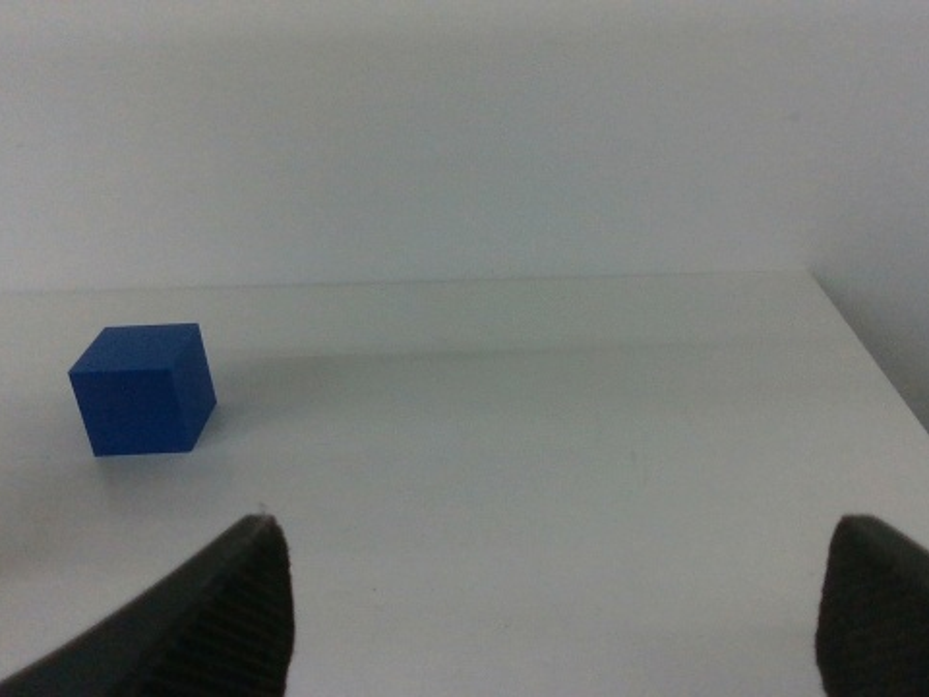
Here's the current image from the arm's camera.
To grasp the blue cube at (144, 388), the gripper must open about 68 millimetres.
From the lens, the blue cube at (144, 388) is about 438 millimetres away.
